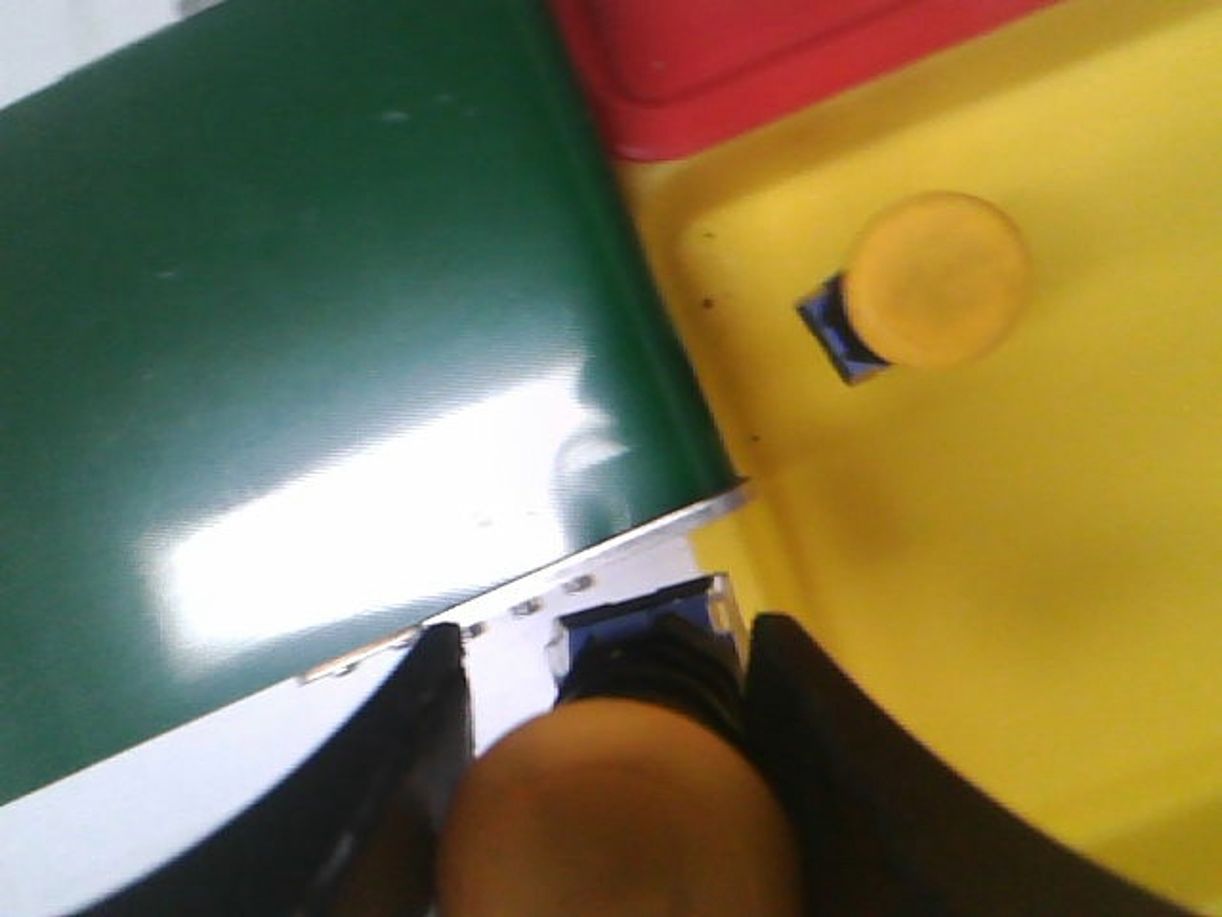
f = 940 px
For the yellow button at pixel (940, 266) versus the yellow tray at pixel (990, 533) in the camera frame, the vertical direction is up.
the way the yellow button has to move sideways to be horizontally centred in the shot: left.
In order to be centred horizontally, the yellow tray at pixel (990, 533) would have to be shifted to the left.
